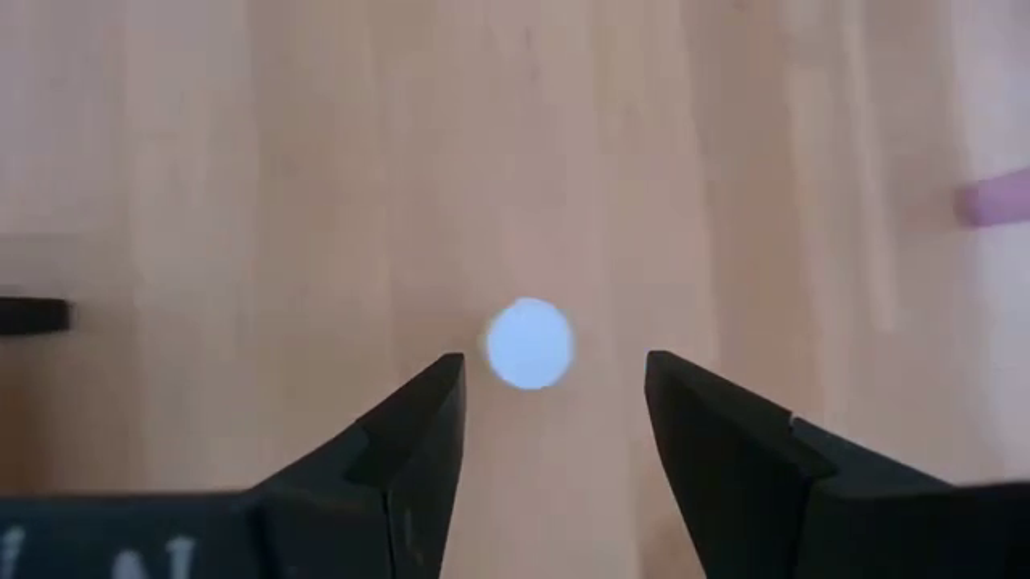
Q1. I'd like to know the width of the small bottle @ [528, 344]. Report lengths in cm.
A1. 2.7 centimeters

